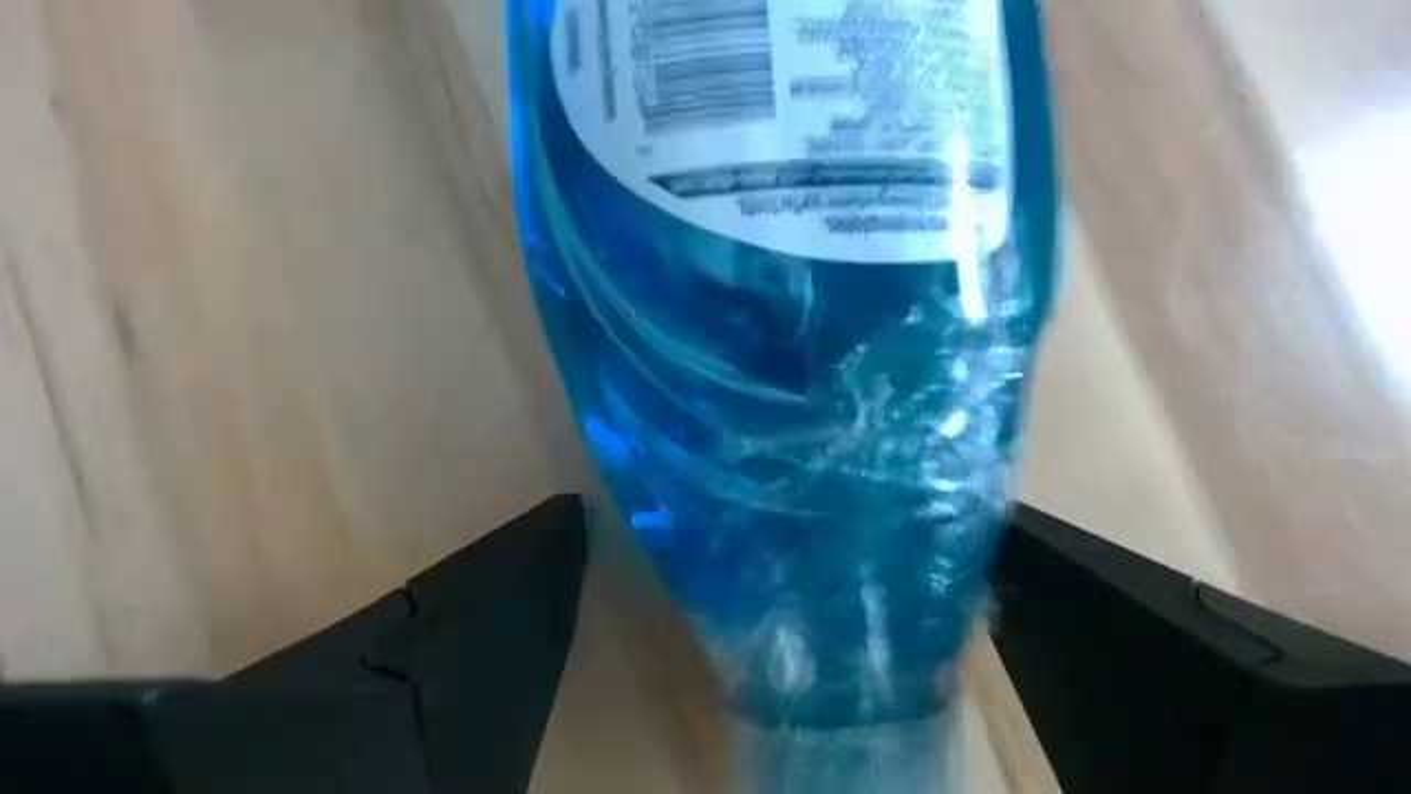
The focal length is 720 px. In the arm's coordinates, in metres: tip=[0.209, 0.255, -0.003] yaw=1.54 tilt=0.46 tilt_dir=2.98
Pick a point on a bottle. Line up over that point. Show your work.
Bottle: pixel (785, 179)
Spot straight below the gripper: (789, 518)
Offset right in the picture ≈ -0.005 m
Offset up in the picture ≈ 0.040 m
Picture right, in the arm's axes = (cos(yaw), sin(yaw)) = (cos(1.54), sin(1.54)) = (0.031, 1.000)
Picture up, in the arm's axes = (-sin(yaw), cos(yaw)) = (-1.000, 0.031)
Move = offset right × picture right + offset up × picture up = -0.005 × (0.031, 1.000) + 0.040 × (-1.000, 0.031) = (-0.040, -0.004) m
Target = tip + move = (0.209, 0.255) + (-0.040, -0.004) = (0.169, 0.251) m
Length of the move = √((-0.040)² + (-0.004)²) = 0.040 m
Already lined up (within 0.02 m)? 0.040 ≥ 0.02, so no
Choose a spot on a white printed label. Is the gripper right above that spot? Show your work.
White printed label: pixel (796, 120)
Spot straight below the gripper: (789, 518)
Offset right in the picture ≈ -0.004 m
Offset up in the picture ≈ 0.046 m
Picture right, in the arm's axes = (cos(yaw), sin(yaw)) = (cos(1.54), sin(1.54)) = (0.031, 1.000)
Picture up, in the arm's axes = (-sin(yaw), cos(yaw)) = (-1.000, 0.031)
Move = offset right × picture right + offset up × picture up = -0.004 × (0.031, 1.000) + 0.046 × (-1.000, 0.031) = (-0.046, -0.003) m
Target = tip + move = (0.209, 0.255) + (-0.046, -0.003) = (0.163, 0.252) m
Length of the move = √((-0.046)² + (-0.003)²) = 0.046 m
Lined up (within 0.02 m)? 0.046 ≥ 0.02, so no
